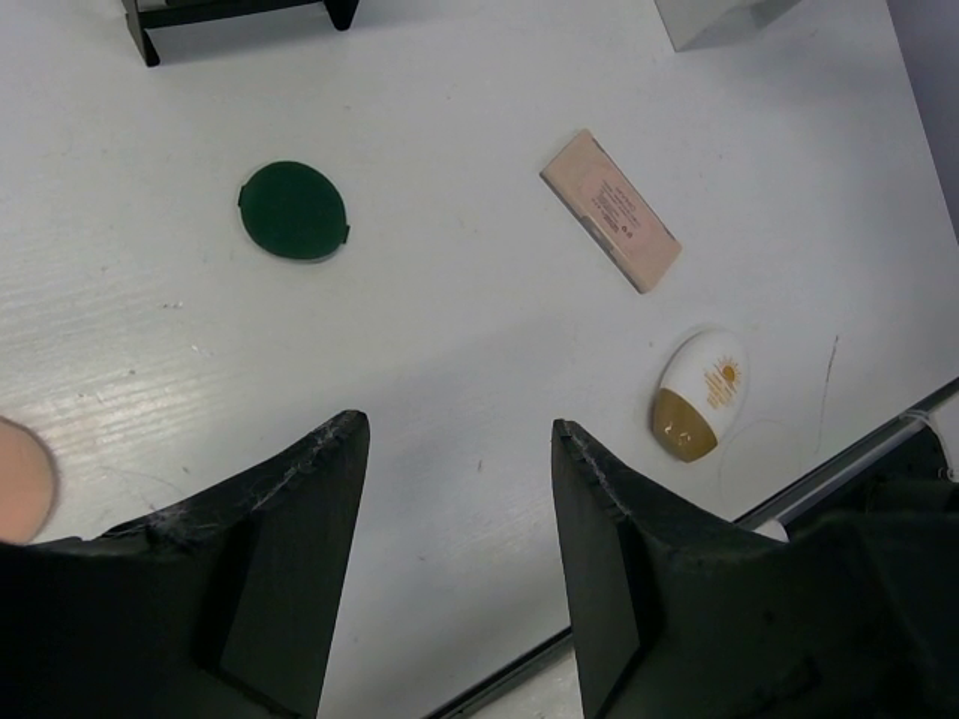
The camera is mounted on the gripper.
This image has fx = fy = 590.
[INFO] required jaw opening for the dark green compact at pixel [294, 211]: 5.2 cm
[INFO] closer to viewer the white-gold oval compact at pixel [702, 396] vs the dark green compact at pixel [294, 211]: the dark green compact
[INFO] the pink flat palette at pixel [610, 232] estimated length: 10.6 cm
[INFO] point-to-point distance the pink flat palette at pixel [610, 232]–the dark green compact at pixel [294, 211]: 19.3 cm
